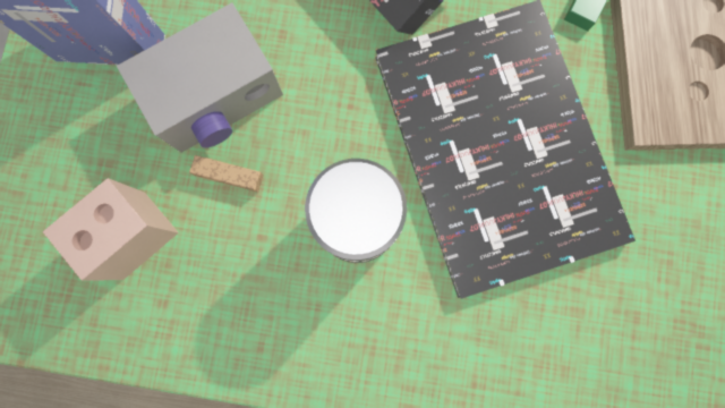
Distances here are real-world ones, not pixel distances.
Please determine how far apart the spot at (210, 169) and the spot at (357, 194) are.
around 17 centimetres
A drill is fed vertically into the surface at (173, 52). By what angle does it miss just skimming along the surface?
around 90 degrees
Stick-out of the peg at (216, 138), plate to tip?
around 2 centimetres
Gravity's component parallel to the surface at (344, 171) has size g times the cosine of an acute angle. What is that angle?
around 90 degrees
